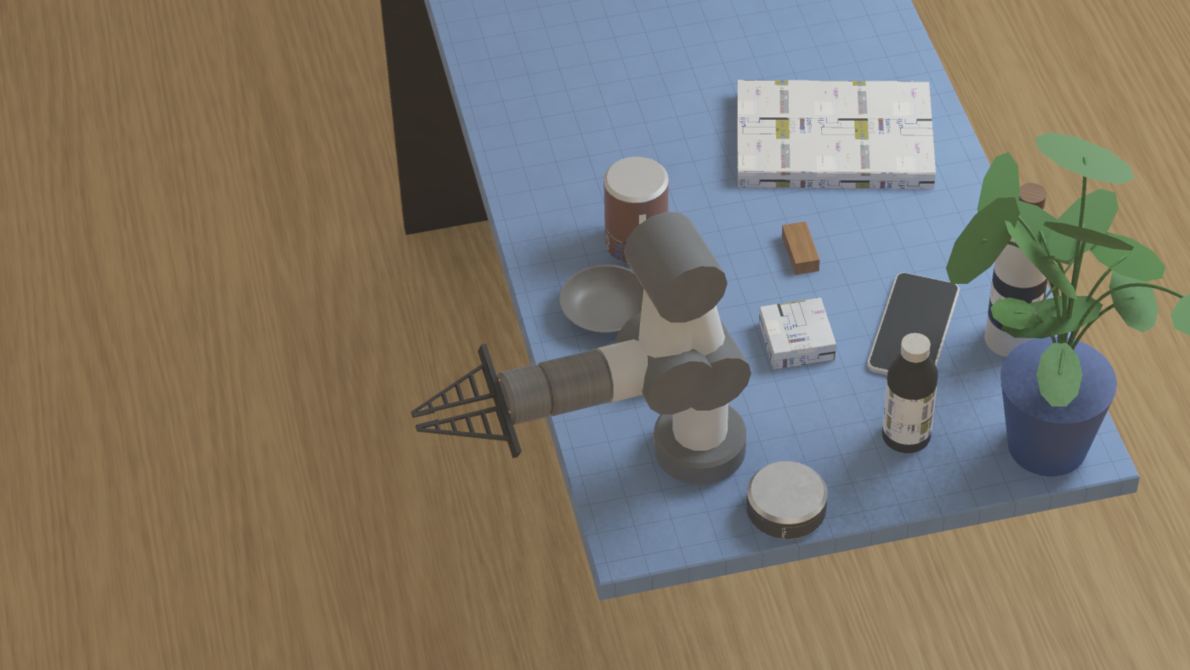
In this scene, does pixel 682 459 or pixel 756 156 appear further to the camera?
pixel 756 156

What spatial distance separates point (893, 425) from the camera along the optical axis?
287.0 cm

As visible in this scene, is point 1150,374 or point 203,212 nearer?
point 1150,374

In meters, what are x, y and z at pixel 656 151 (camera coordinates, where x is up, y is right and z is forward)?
(0.221, 0.074, 3.217)

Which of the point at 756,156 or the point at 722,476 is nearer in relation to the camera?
the point at 722,476

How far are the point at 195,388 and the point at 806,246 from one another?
54.34 inches

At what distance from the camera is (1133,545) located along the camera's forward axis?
12.788 feet

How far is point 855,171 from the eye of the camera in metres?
3.150

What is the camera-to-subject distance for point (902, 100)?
10.598 feet

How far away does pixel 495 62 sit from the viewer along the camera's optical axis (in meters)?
3.329

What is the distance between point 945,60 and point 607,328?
5.773ft

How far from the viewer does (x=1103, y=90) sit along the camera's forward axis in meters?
4.550

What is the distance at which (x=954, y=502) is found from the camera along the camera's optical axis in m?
2.847

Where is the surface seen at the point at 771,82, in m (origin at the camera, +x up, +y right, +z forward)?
(0.308, 0.216, 3.256)

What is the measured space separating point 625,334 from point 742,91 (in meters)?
0.592

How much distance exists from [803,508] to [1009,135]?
1.820 meters

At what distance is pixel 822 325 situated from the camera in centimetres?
298.5
